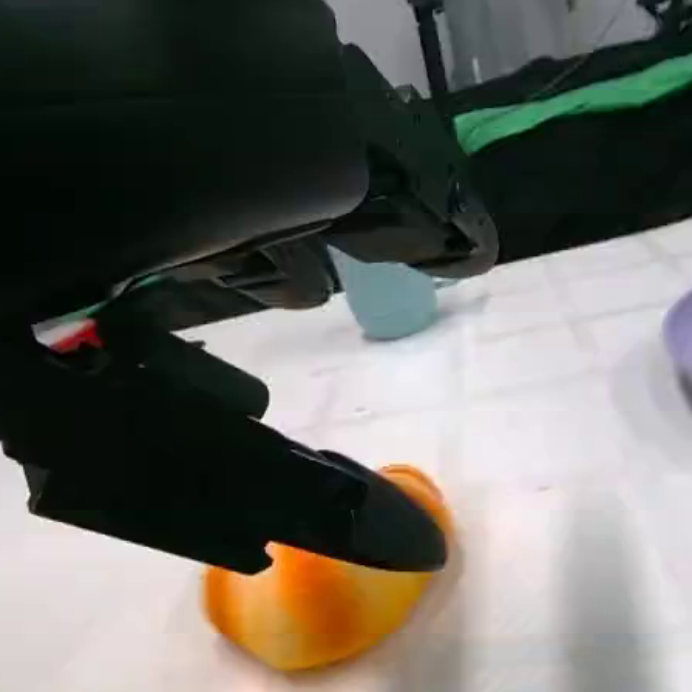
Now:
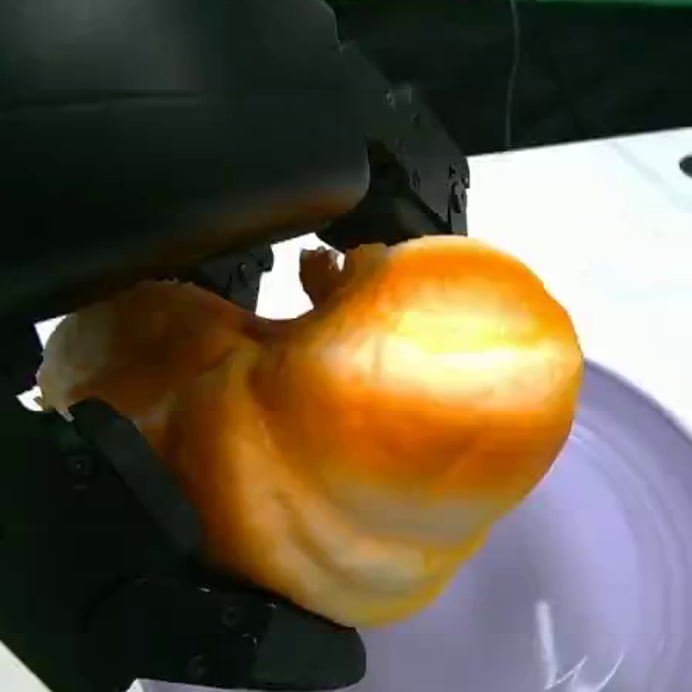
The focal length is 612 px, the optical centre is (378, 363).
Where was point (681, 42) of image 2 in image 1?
out of view
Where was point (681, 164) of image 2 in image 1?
out of view
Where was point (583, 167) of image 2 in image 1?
out of view
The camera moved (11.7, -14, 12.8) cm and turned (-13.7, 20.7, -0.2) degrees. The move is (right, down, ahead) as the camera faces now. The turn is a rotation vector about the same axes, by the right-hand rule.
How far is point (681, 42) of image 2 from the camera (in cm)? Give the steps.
Same point in image 1: out of view, so can't triangulate
Depth ≈ 66.2 cm
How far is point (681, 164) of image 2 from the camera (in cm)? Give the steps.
Same point in image 1: out of view, so can't triangulate
Depth ≈ 46.6 cm
